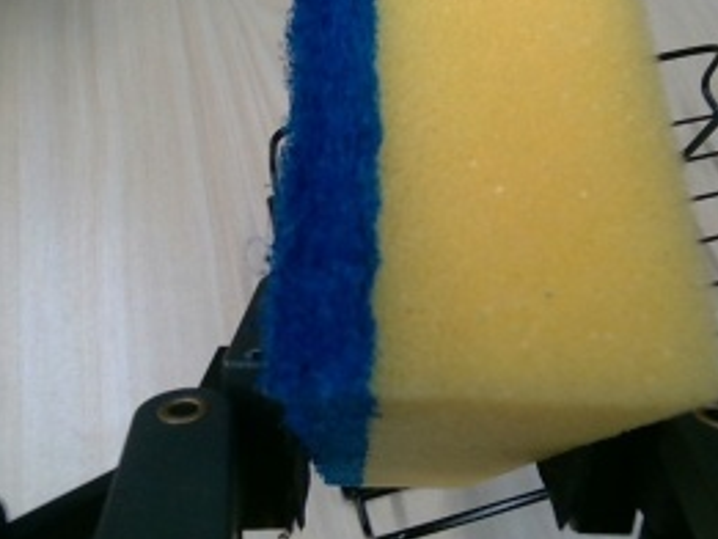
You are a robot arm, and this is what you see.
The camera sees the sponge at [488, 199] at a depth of 2 inches.
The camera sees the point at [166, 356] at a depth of 9 inches.
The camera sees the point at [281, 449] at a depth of 3 inches.
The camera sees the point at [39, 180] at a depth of 11 inches.
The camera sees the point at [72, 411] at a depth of 9 inches.
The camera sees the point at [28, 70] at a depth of 12 inches.
